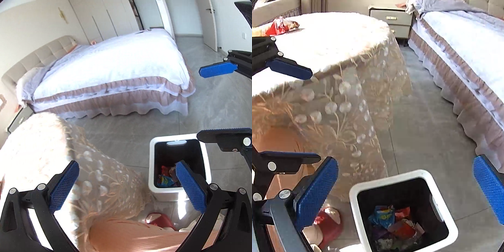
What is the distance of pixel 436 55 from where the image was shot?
1109 millimetres

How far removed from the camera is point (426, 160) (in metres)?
0.75

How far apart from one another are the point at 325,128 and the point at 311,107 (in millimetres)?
52

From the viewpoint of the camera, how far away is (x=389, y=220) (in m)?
0.49

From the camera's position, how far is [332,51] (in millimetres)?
300

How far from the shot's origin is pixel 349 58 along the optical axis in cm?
27.9

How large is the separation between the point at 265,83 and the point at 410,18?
1686 mm

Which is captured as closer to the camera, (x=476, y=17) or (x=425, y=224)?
(x=425, y=224)

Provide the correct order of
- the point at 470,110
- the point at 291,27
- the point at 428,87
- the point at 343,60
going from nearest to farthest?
the point at 343,60
the point at 291,27
the point at 470,110
the point at 428,87

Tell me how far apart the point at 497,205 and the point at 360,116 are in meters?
0.30

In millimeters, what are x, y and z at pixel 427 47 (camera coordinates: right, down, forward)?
(398, -644, 1237)

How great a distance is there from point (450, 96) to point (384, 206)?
789mm

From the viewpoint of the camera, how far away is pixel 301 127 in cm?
28.1

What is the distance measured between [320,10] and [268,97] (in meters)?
1.82

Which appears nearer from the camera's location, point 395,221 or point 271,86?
point 271,86

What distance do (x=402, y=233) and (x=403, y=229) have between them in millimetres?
15

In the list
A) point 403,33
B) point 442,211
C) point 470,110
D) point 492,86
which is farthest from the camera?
point 403,33

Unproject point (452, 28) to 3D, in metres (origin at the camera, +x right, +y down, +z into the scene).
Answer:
(0.470, -0.632, 0.884)

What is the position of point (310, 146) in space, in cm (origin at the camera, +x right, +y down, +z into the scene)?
(-13.6, 4.3, 31.9)

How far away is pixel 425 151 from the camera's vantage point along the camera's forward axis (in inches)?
30.96

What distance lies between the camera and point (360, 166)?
422mm

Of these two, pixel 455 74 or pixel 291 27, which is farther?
pixel 455 74

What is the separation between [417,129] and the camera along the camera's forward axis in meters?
0.89
